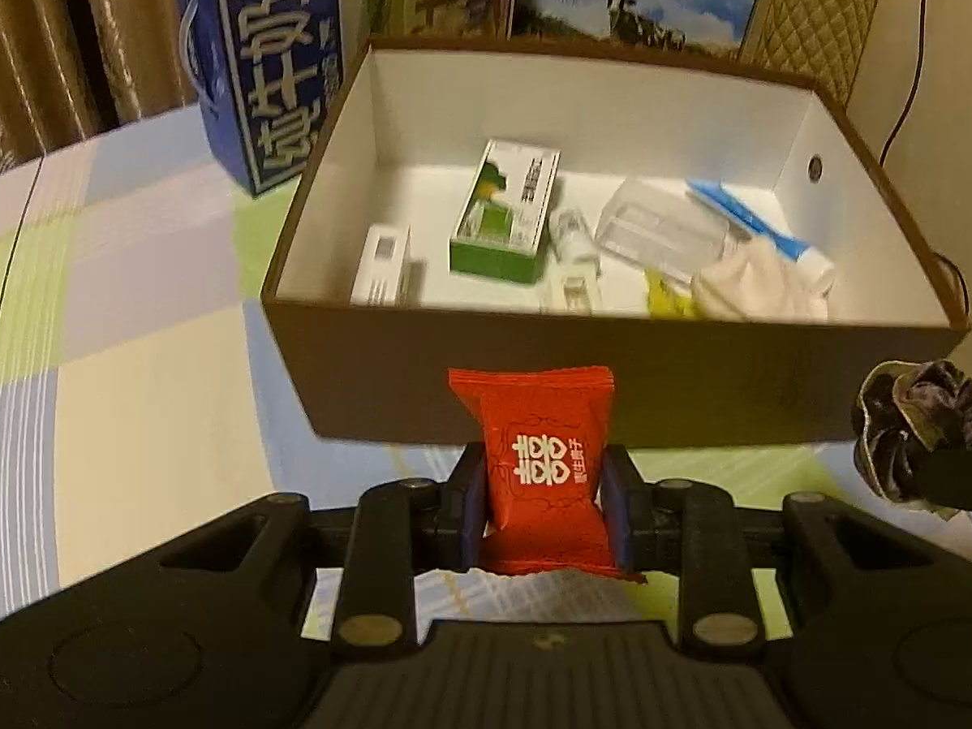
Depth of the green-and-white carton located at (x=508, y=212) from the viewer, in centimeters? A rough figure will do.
Roughly 40 cm from the viewpoint.
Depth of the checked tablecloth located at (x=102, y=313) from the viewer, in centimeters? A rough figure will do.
Roughly 34 cm from the viewpoint.
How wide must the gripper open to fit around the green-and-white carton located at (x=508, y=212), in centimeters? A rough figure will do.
About 5 cm across.
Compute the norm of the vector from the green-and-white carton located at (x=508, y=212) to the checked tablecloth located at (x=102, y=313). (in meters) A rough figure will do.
My estimate is 0.30 m.
